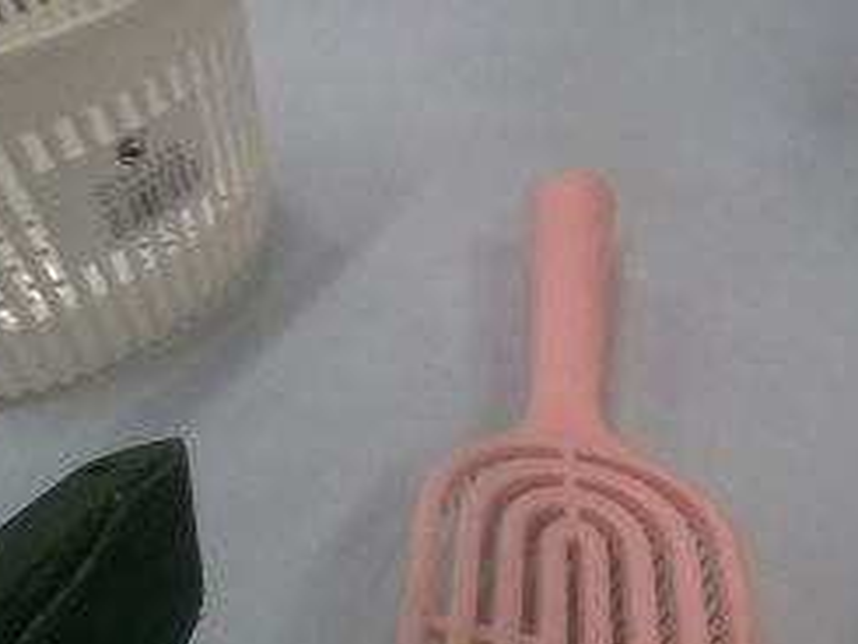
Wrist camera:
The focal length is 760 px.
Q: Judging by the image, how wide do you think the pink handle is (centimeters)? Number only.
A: 2.1
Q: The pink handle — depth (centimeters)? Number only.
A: 24.1
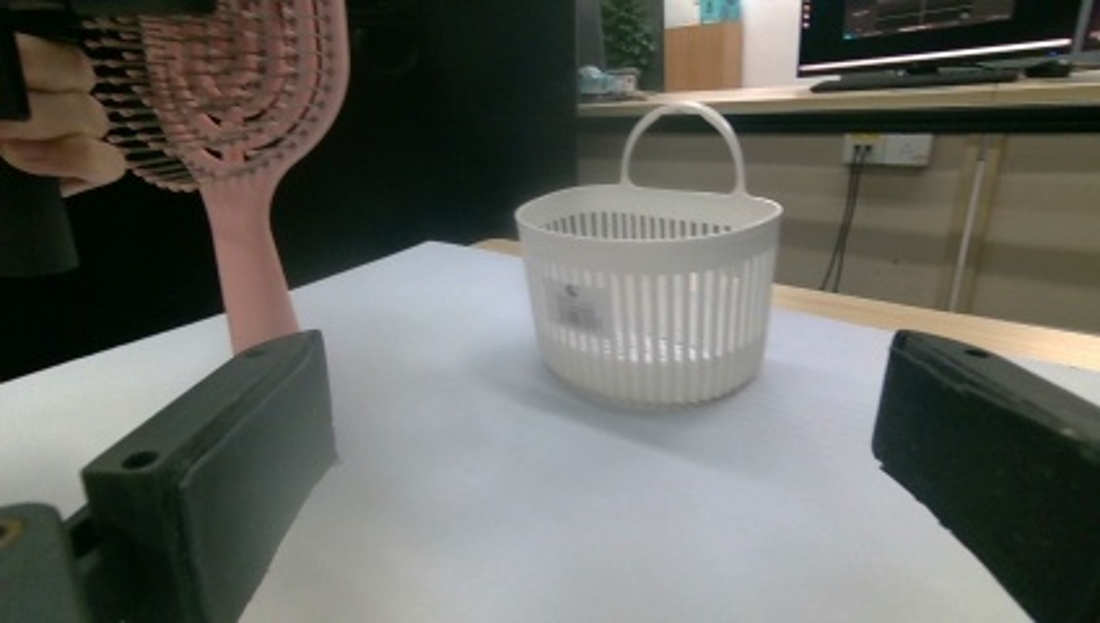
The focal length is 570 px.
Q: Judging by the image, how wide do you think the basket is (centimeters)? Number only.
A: 14.2
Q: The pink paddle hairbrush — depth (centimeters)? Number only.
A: 17.1
